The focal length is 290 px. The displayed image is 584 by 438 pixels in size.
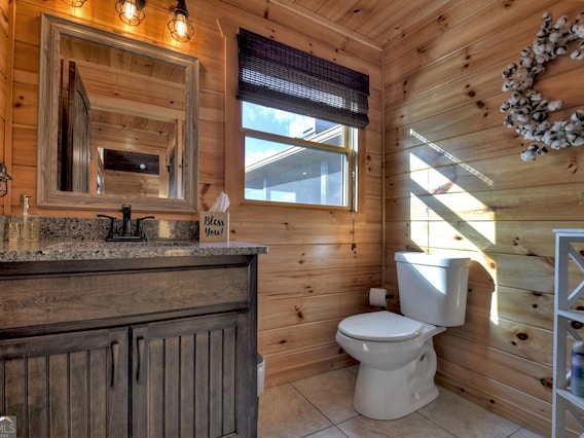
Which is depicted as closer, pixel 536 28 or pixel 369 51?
pixel 536 28

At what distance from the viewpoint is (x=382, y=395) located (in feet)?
5.05

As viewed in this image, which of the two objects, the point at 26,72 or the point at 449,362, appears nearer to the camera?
the point at 26,72

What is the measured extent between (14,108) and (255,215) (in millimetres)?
1227

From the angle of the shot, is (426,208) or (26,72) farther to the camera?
(426,208)

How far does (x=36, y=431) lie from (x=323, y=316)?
4.99ft

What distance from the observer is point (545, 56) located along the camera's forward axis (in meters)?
1.45

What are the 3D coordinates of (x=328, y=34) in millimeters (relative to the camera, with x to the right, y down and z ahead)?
(251, -1289, 2038)

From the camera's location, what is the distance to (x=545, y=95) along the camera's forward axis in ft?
4.86

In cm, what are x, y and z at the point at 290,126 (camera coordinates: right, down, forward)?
(-1, -62, 196)

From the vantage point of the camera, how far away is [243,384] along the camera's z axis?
45.4 inches

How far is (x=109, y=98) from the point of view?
143 centimetres

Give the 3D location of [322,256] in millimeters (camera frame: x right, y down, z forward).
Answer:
(204, 257, 2000)

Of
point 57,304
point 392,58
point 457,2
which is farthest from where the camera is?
point 392,58

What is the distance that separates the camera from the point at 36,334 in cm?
83

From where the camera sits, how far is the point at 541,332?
1483mm

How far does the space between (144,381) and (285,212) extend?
3.85ft

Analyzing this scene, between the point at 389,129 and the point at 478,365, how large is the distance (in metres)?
1.67

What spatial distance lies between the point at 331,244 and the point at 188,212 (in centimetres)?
99

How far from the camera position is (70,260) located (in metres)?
0.87

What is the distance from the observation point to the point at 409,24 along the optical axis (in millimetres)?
2067

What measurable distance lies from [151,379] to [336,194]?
1.60 m

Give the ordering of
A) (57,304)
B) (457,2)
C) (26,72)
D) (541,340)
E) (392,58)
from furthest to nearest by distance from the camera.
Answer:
(392,58) > (457,2) > (541,340) > (26,72) > (57,304)
